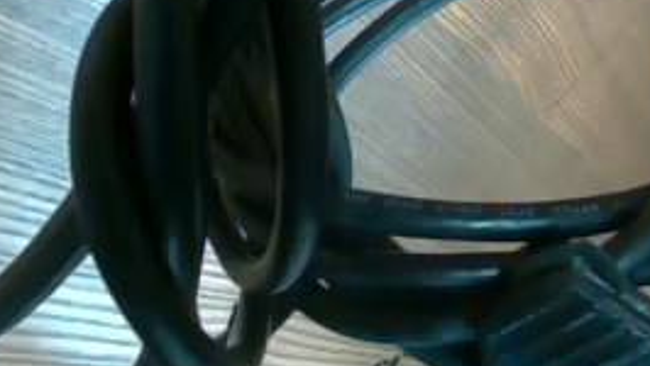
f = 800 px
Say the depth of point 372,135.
Approximately 36.0 cm.

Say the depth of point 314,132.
Approximately 8.4 cm.

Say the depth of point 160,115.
Approximately 7.8 cm.

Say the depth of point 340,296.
Approximately 11.3 cm.

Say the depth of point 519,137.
Approximately 45.3 cm.

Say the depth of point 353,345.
Approximately 49.2 cm.

